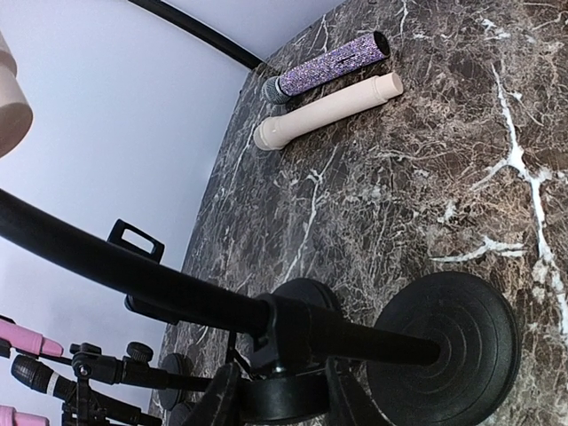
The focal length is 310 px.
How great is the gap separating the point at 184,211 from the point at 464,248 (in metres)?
0.59

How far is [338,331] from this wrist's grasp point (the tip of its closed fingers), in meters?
0.03

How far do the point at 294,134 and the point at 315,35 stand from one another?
268 mm

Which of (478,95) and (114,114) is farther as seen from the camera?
(114,114)

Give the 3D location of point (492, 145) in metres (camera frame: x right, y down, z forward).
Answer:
(0.165, -0.052, 0.190)

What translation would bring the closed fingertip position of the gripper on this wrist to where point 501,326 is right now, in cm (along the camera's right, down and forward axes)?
(12.8, 1.1, 4.3)

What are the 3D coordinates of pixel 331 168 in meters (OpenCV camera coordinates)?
(0.062, -0.053, 0.342)

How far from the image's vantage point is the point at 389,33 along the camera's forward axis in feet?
1.10

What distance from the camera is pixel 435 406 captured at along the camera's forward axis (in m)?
0.14

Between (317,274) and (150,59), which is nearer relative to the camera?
(317,274)

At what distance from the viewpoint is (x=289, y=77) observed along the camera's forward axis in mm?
427

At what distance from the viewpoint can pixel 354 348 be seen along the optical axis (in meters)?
0.12

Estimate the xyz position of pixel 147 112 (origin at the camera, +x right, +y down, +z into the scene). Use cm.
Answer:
(-29.5, -23.3, 62.9)

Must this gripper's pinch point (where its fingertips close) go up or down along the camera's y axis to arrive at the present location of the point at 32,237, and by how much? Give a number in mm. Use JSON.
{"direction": "up", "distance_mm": 48}

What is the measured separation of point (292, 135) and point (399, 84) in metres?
0.16

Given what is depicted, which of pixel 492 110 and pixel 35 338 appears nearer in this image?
pixel 492 110

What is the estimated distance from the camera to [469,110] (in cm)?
21.4

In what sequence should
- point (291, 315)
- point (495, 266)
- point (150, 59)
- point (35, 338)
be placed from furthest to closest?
1. point (150, 59)
2. point (35, 338)
3. point (495, 266)
4. point (291, 315)

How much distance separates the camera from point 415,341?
14.6 cm

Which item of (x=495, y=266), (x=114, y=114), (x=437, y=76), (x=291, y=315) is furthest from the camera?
(x=114, y=114)

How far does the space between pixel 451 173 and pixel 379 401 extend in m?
0.18

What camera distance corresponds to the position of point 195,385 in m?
0.23

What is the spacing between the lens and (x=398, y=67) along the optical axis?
0.996 ft

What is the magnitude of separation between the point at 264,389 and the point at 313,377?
0.01 metres

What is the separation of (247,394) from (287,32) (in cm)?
77.0

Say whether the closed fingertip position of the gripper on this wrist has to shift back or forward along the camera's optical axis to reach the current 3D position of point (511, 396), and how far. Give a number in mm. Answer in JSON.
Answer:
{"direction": "forward", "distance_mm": 28}

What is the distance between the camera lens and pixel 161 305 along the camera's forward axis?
8.6 cm
